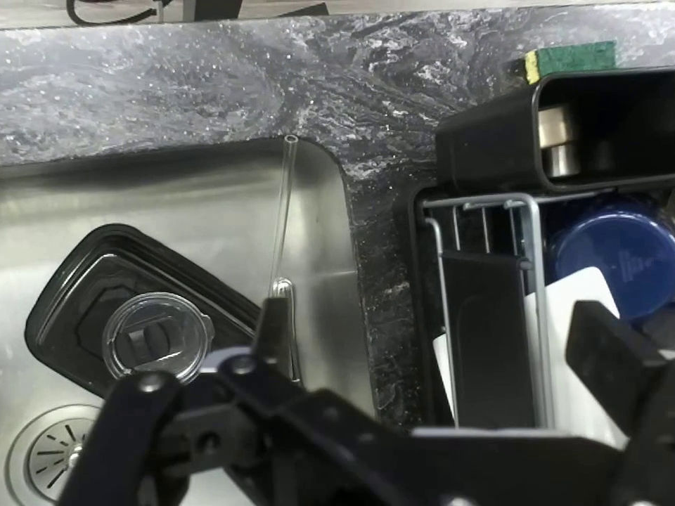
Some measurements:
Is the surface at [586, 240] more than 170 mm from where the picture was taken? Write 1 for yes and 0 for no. 1
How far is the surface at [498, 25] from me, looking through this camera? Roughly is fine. Around 429 mm.
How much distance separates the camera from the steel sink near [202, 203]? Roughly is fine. It's 505 mm away.
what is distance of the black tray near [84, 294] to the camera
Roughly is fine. The camera is 444 mm from the black tray near [84, 294].
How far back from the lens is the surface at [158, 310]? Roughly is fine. 461 mm.
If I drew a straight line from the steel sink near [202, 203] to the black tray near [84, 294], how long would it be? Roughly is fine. They're about 135 mm apart.
